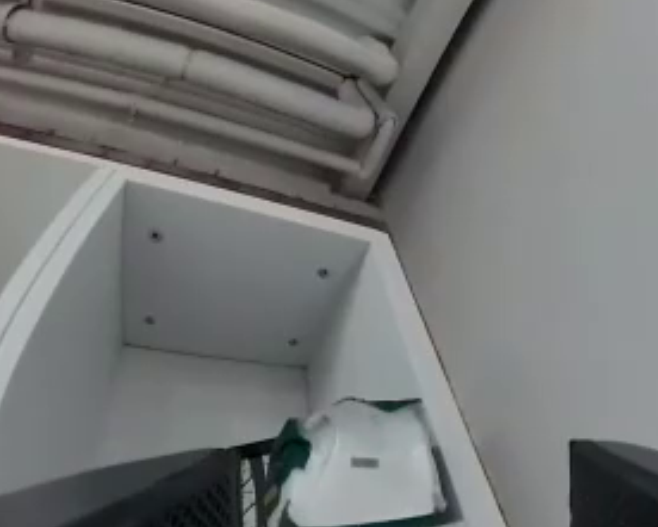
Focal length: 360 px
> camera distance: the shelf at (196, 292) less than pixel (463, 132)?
Yes.
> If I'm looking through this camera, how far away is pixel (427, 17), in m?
1.037m from the camera.
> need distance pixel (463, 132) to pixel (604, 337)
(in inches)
My estimate is 27.8in.
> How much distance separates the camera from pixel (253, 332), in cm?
Close to 53.3cm.
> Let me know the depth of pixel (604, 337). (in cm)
It's roughly 44.6cm from the lens.
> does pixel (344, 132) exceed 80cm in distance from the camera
Yes.
